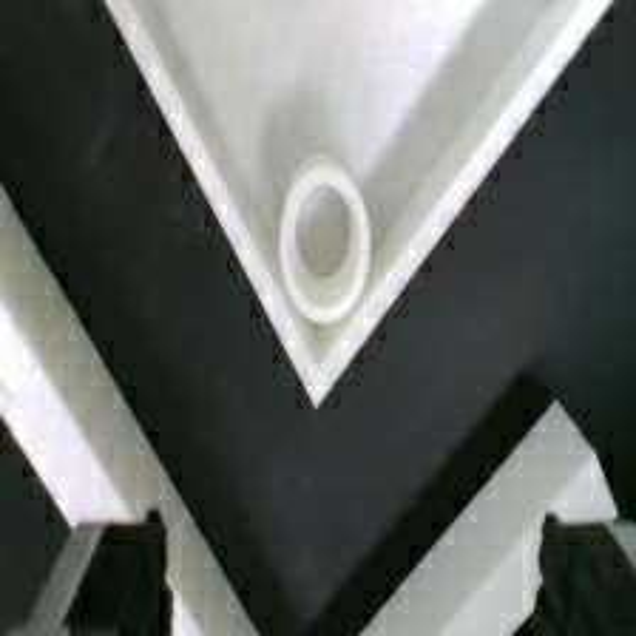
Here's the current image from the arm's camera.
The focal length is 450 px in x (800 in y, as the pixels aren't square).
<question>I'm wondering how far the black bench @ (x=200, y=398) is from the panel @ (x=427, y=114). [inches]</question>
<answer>5</answer>
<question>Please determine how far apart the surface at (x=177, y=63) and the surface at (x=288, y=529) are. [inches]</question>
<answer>5</answer>
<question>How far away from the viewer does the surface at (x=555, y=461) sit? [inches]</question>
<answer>7</answer>
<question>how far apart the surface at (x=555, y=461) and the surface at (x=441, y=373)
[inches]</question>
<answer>2</answer>
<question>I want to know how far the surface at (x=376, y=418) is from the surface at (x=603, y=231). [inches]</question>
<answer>4</answer>
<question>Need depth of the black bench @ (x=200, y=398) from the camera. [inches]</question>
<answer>8</answer>
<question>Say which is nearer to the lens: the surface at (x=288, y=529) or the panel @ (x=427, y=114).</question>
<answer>panel @ (x=427, y=114)</answer>
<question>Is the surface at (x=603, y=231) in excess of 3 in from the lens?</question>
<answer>yep</answer>
